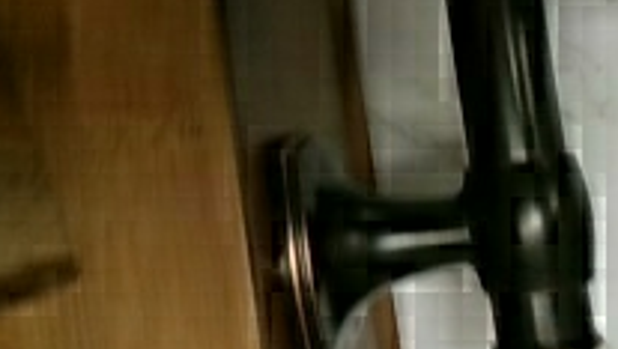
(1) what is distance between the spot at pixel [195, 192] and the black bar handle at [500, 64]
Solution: approx 7.2cm
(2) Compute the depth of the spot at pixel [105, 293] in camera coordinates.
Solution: The depth is 16.9cm.
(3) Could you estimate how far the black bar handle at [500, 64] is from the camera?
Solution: The depth is 19.4cm.
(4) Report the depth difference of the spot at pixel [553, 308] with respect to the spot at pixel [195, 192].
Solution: The spot at pixel [553, 308] is farther by 2.9cm.
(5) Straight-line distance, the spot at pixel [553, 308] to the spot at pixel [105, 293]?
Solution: 9.0cm
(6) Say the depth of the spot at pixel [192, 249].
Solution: It's about 16.5cm away.
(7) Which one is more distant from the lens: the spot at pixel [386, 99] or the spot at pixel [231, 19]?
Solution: It's the spot at pixel [386, 99].
